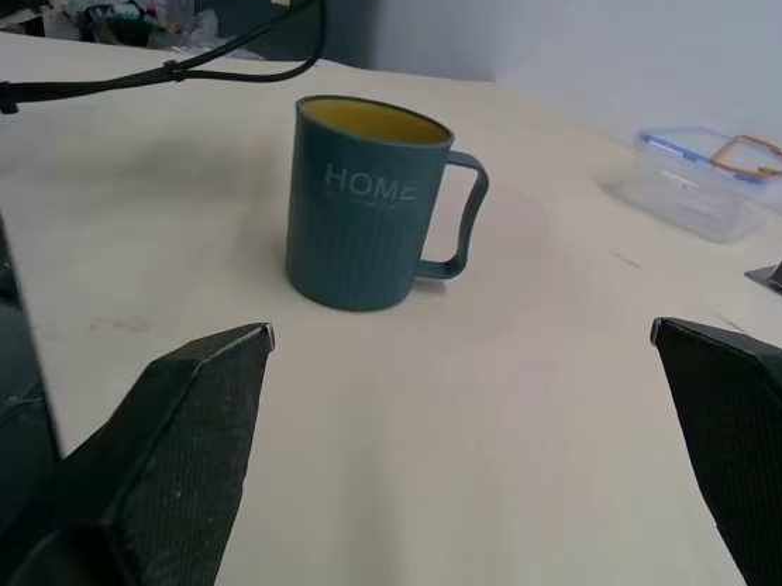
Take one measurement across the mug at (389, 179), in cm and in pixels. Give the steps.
Actual size ≈ 10.5 cm
Edges: (381, 307), (395, 106)
Size in the image = √((395 − 381)² + (307 − 106)²) = 201 px
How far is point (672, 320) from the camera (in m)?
0.100
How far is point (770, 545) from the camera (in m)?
0.069
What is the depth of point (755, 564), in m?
0.072
